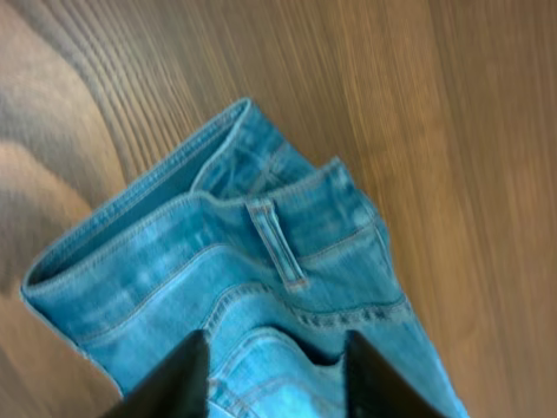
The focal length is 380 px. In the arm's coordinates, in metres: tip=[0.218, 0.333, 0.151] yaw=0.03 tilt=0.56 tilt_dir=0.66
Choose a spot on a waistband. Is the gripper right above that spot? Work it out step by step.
Waistband: pixel (177, 216)
Where the gripper would land: (161, 236)
Error right in the picture: about 0.010 m
Error up in the picture: about 0.012 m
Picture right, in the arm's axes = (cos(yaw), sin(yaw)) = (cos(0.03), sin(0.03)) = (1.000, 0.030)
Picture up, in the arm's axes = (-sin(yaw), cos(yaw)) = (-0.030, 1.000)
Move = error right * picture right + error up * picture up = 0.010 * (1.000, 0.030) + 0.012 * (-0.030, 1.000) = (0.010, 0.012) m
Target = tip + move = (0.218, 0.333) + (0.010, 0.012) = (0.228, 0.345) m
Length of the move = sqrt(0.010^2 + 0.012^2) = 0.016 m
Lined up (within 0.02 m)? 0.016 < 0.02, so yes
